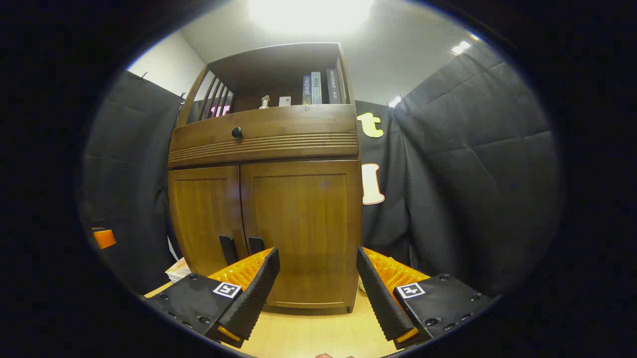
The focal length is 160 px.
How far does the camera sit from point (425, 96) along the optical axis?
748 millimetres

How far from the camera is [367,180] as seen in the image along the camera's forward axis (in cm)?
106.8

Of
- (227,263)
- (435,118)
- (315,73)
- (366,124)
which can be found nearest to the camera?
(227,263)

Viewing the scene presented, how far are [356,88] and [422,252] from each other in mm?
1609

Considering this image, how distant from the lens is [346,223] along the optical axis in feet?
1.115

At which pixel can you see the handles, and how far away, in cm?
(228, 250), 31.0 cm

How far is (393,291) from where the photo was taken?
0.221 feet

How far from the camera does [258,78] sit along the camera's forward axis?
1.966ft

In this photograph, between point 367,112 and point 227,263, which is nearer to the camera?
point 227,263

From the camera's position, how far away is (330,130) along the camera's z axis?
1.133ft

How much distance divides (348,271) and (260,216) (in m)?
0.266

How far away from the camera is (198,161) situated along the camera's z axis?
32.4 centimetres

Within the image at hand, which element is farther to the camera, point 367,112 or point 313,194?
point 367,112

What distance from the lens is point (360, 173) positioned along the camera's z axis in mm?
339

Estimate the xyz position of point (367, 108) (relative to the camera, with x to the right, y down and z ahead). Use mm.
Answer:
(415, -738, 1222)

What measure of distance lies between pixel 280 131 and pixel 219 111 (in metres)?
0.576

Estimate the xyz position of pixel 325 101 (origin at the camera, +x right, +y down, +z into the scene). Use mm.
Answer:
(18, -322, 490)

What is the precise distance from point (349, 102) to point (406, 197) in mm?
917
